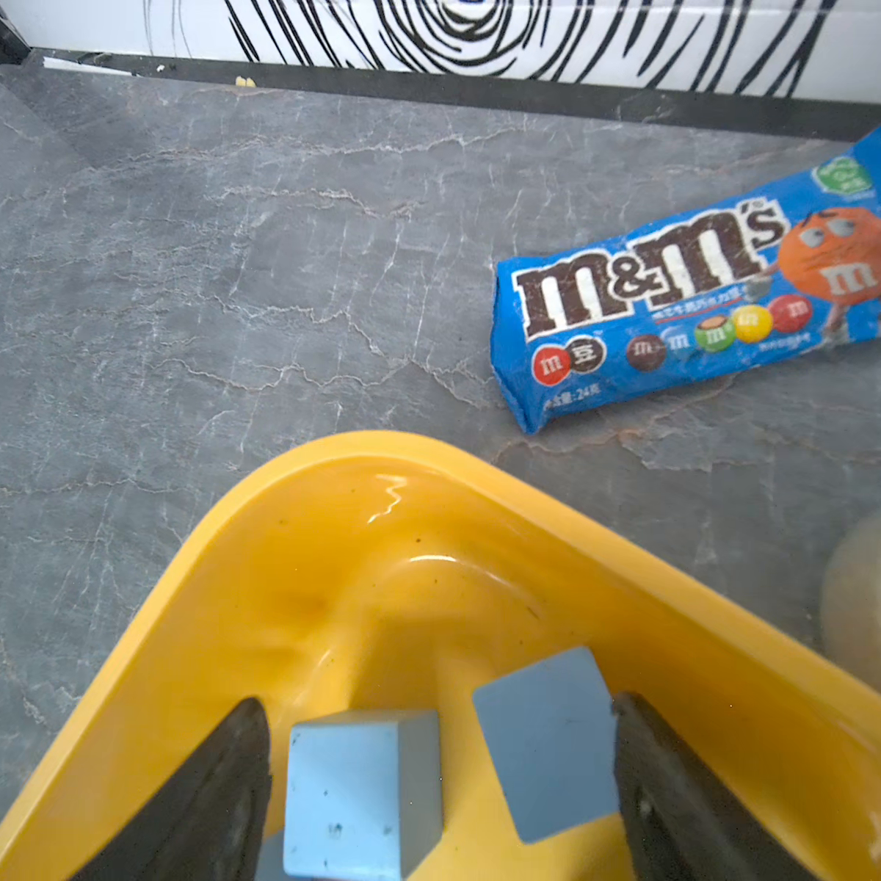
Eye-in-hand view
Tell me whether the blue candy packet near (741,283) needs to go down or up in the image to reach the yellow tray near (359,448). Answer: down
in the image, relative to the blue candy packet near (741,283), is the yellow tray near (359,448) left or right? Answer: left
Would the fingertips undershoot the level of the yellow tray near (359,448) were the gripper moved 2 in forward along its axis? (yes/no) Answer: No.
